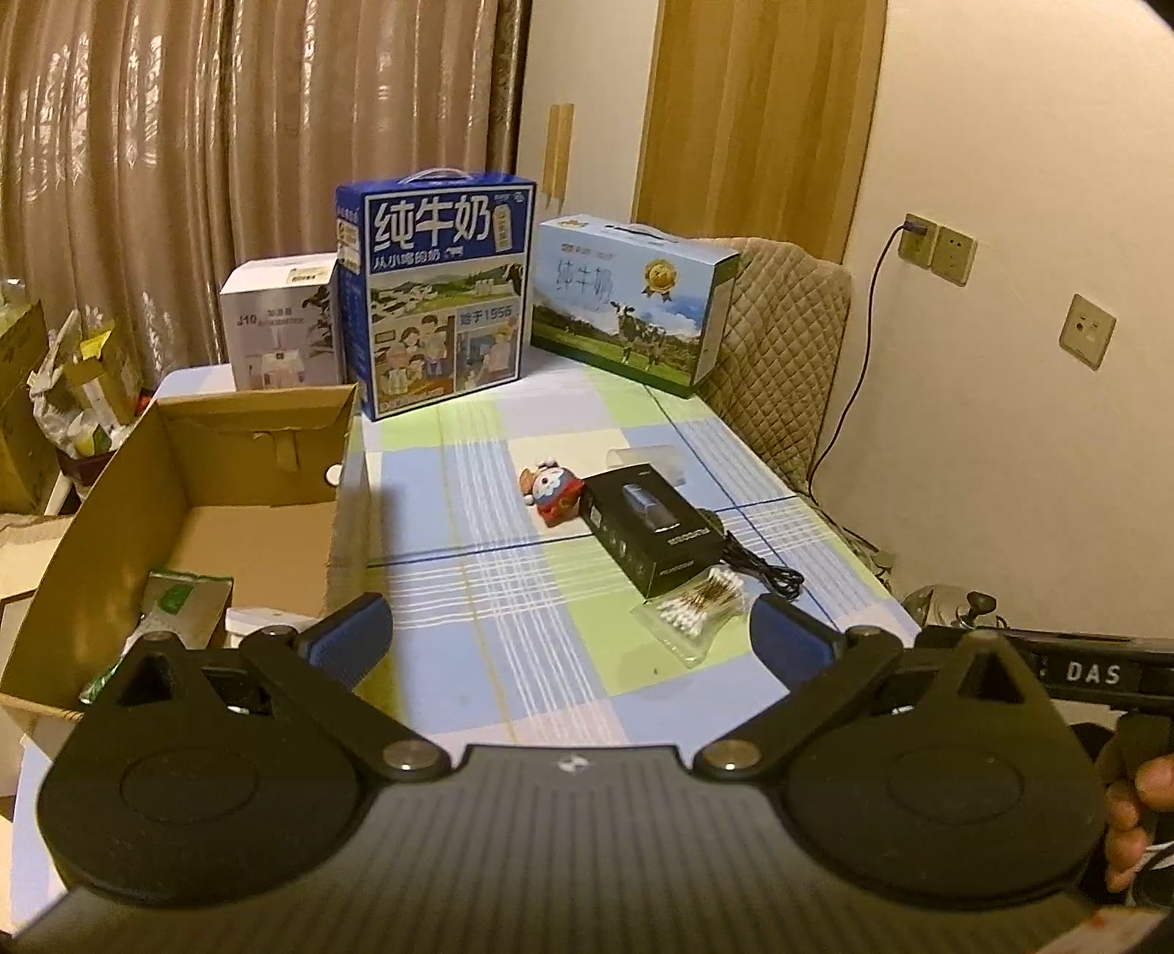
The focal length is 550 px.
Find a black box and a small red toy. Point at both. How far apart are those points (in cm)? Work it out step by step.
Black box: at (642, 521), depth ≈ 48.1 cm
Small red toy: at (548, 488), depth ≈ 51.8 cm
Difference across the image ≈ 8.9 cm
Depth difference = 51.8 - 48.1 = 3.7 cm
Total distance = √(difference across the image² + depth difference²) = √(8.9² + 3.7²) = 9.6 cm
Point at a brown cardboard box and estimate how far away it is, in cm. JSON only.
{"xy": [218, 485], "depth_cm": 46.8}
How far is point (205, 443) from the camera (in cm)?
44.0
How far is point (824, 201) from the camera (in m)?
0.92
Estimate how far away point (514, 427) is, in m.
0.67
